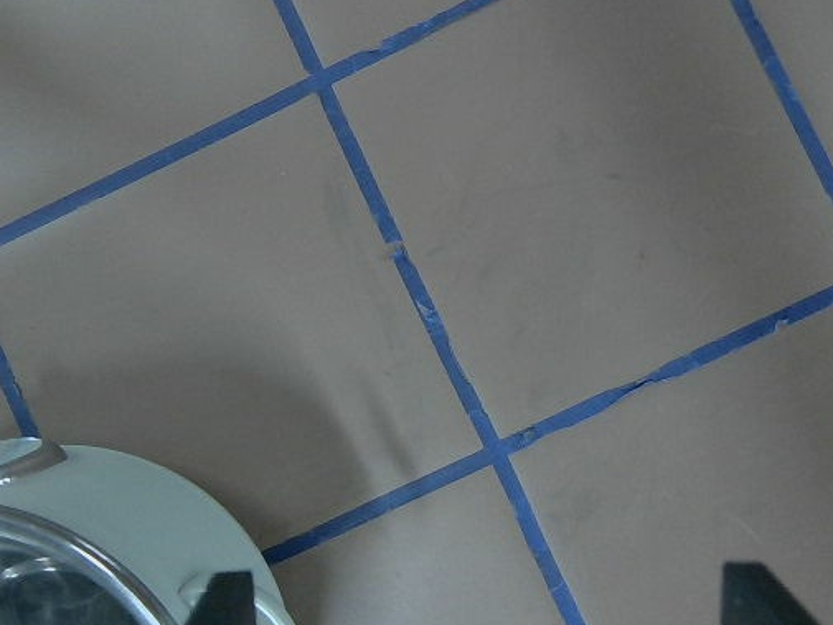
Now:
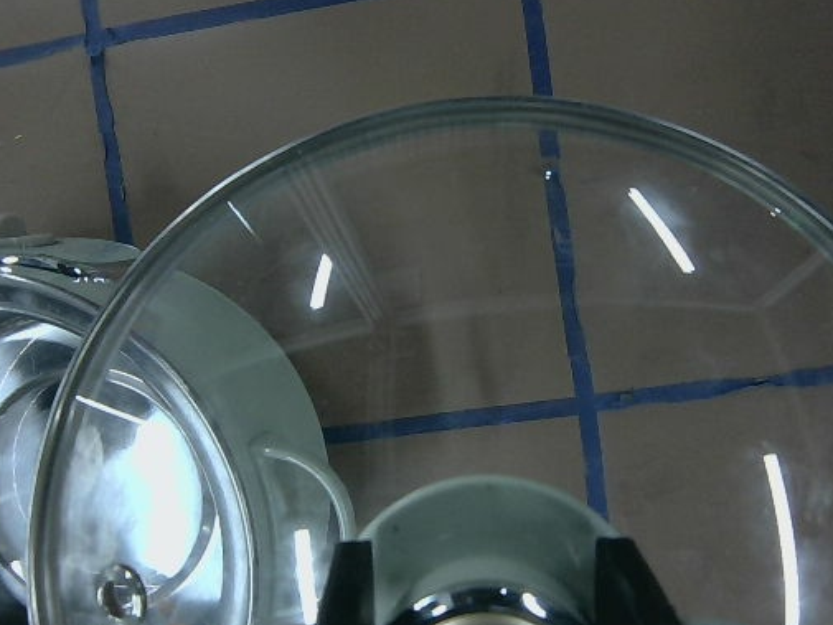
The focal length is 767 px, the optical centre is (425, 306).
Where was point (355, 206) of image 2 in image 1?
[234, 338]
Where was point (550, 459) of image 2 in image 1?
[480, 512]
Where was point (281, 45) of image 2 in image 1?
[126, 215]
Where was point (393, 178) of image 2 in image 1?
[261, 303]
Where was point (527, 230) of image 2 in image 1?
[394, 311]
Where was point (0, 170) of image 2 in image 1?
out of view
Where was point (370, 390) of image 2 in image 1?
[298, 501]
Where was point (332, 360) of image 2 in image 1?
[255, 484]
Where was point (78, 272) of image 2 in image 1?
out of view
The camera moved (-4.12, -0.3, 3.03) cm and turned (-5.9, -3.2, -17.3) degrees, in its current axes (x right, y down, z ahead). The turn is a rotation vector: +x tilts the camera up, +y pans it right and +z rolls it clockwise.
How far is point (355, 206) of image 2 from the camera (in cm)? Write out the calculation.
Match in image 1: (234, 338)
Lens distortion: small
Corrected for the turn = (234, 338) rotated by (5.9, 3.2, 17.3) degrees = (288, 209)
Disparity in x = 288 - 355 = -67 px
Pixels from centre = 288 - 425 = -137 px
Depth = (focal length * move right - pixels from centre * move ahead) / disparity = (767 * (-4.12) - (-137) * 3.03) / (-67) = (-3160.04 - (-415.11)) / (-67) = -2744.93 / (-67) = 41.0 cm
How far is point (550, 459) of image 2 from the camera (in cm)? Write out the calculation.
Match in image 1: (480, 512)
Lens distortion: small
Corrected for the turn = (480, 512) rotated by (5.9, 3.2, 17.3) degrees = (470, 444)
Disparity in x = 470 - 550 = -80 px
Pixels from centre = 470 - 425 = 45 px
Depth = (focal length * move right - pixels from centre * move ahead) / disparity = (767 * (-4.12) - 45 * 3.03) / (-80) = (-3160.04 - 136.35) / (-80) = -3296.39 / (-80) = 41.2 cm
